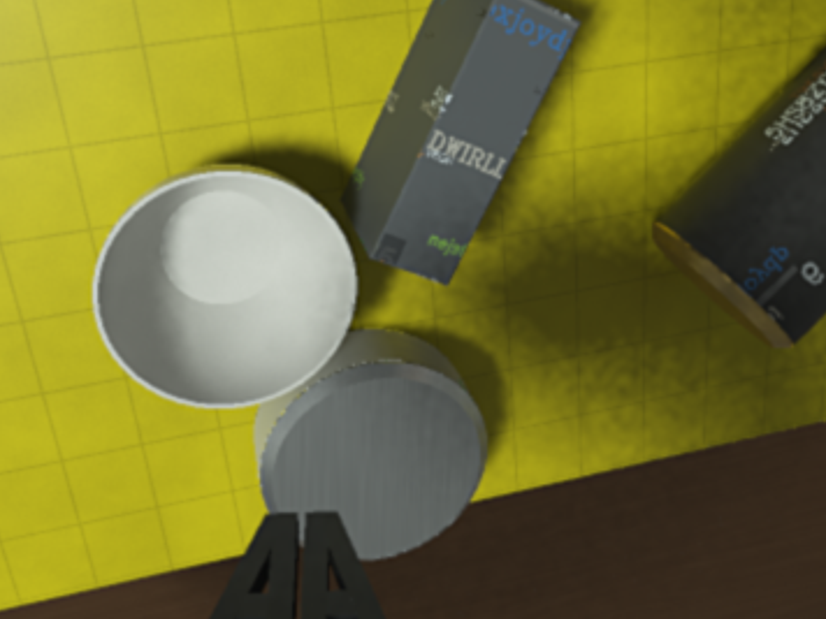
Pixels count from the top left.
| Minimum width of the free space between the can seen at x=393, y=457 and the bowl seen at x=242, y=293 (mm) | 11 |
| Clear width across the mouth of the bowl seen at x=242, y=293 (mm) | 78 |
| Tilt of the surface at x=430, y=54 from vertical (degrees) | 0 |
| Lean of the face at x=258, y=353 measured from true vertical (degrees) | 24 |
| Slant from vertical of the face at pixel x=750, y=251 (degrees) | 50 |
